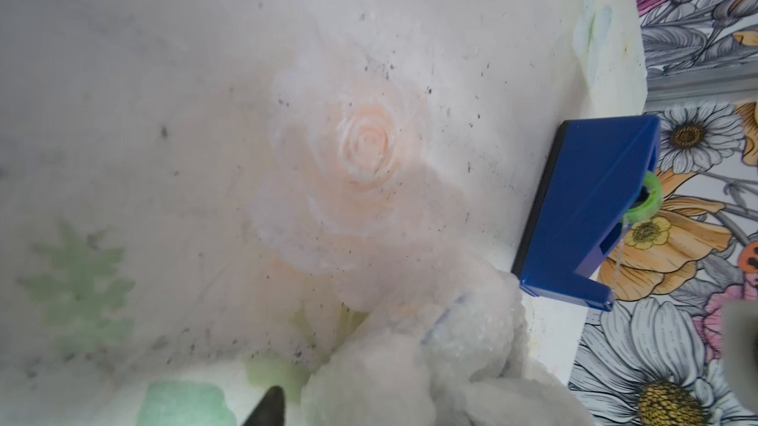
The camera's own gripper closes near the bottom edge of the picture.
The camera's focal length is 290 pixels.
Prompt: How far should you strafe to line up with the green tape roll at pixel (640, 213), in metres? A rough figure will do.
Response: right 0.22

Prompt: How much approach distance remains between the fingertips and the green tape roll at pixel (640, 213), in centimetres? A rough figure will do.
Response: 15

